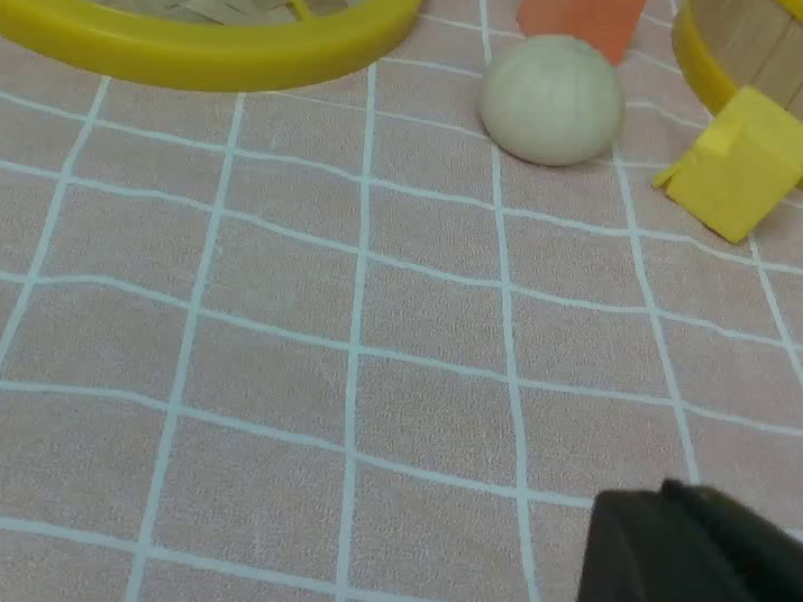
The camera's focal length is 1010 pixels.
[INFO] the yellow block at pixel column 742, row 163 physical width: 1.9 inches.
[INFO] farther object (the flat lid at pixel column 167, row 53 | the bench at pixel column 100, row 402): The flat lid.
[INFO] the salmon block at pixel column 581, row 0 distance from lens: 15.9 inches.
